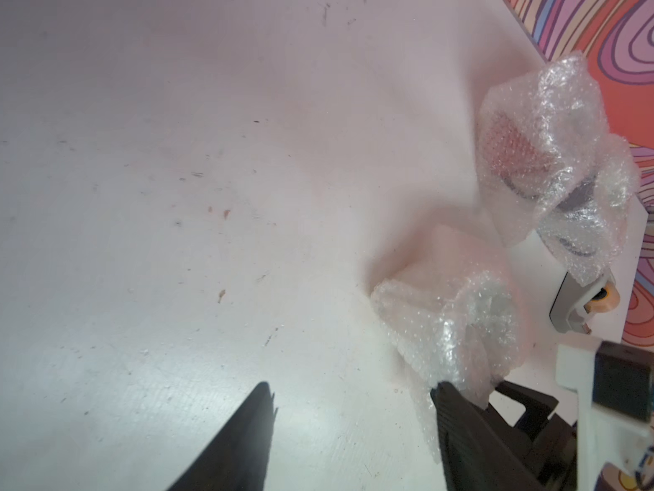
Operator: how far past the surface at (419, 73) is the surface at (610, 278), depth-wise
Use centimetres. Leave out the unit.
Robot: 10
Operator: What depth would a depth sensor at the camera report for the surface at (583, 280), in centimetres? Leave out the unit.
Robot: 38
Operator: How far do you reckon the surface at (583, 280) is from the surface at (610, 278), in centimetres? Leave out the unit.
Robot: 9
Operator: Quick one: depth of the surface at (631, 282), in centimetres? Leave out the unit.
Robot: 56
Operator: Guess how far the surface at (565, 124) is from the lens. Use centimetres. Leave out the unit.
Robot: 26
Operator: From where this photo was taken, how far away is the surface at (273, 50), in centimetres? Leave out the unit.
Robot: 25
Operator: Estimate, in the real 3D scene, the distance from the surface at (419, 73) to the surface at (129, 405). Use centimetres. Leave out the unit.
Robot: 39
Operator: Is the surface at (129, 405) nearer than 13 centimetres to the camera or not?
Robot: no
